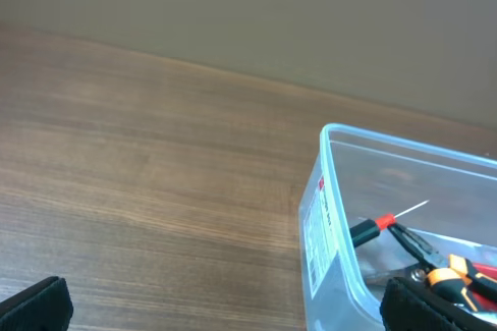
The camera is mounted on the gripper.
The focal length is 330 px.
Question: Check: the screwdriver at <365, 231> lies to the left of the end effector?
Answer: No.

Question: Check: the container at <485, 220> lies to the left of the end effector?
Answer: No.

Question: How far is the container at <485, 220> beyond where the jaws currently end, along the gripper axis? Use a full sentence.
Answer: Ignoring sideways offset, the container at <485, 220> is ahead of the fingertips along the approach axis by 218 millimetres.

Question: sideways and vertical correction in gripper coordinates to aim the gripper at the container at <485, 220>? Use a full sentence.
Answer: In the end effector's frame, pointing the fingers straight at the container at <485, 220> calls for a shift of 270 millimetres right and 121 millimetres down.

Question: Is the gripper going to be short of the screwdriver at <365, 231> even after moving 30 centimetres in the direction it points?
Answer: No.

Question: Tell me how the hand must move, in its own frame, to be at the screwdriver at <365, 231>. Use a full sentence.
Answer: The TCP reaches the screwdriver at <365, 231> after a tool-frame translation of 124 millimetres right, 105 millimetres down and 176 millimetres forward.

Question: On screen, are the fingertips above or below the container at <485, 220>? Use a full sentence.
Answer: The fingertips appear below the container at <485, 220> in the frame.

